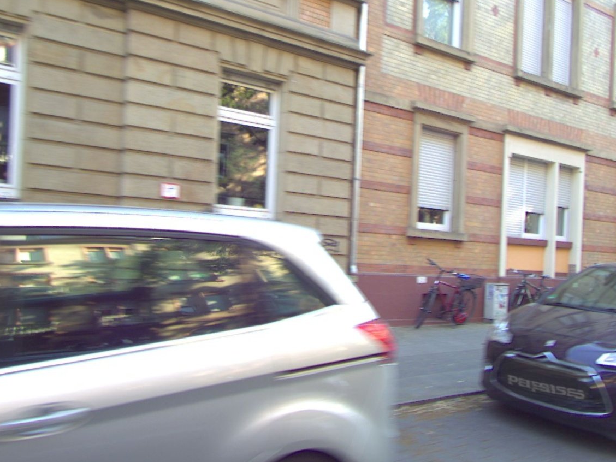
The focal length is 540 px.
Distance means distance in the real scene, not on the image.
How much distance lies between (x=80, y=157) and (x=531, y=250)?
10.0 meters

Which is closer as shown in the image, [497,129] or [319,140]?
[319,140]

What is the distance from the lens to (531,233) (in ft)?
42.0

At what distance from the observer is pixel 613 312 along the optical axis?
4.91 meters

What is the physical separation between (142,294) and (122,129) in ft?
15.1

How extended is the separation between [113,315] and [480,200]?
956 cm

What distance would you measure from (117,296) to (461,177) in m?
9.11

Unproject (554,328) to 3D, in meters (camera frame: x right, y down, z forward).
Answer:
(2.11, 0.82, 4.82)

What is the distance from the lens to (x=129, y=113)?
7.04 meters

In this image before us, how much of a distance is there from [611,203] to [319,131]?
938 centimetres

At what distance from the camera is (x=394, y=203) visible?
1007 centimetres

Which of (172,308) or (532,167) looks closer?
(172,308)

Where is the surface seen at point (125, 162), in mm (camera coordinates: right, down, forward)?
(-2417, -874, 6963)

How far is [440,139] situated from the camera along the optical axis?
36.1 feet

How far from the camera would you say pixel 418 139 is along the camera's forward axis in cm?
1063

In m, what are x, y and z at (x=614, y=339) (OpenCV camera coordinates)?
(2.45, 0.85, 4.54)

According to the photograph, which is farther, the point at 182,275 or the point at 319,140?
the point at 319,140

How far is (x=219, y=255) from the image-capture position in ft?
7.39

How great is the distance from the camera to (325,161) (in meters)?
8.89

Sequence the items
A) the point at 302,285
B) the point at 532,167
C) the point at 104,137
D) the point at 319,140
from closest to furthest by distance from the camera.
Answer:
the point at 302,285 < the point at 104,137 < the point at 319,140 < the point at 532,167

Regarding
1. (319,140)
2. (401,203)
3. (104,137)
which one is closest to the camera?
(104,137)

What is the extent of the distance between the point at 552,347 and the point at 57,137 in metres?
5.95

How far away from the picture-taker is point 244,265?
2.25 meters
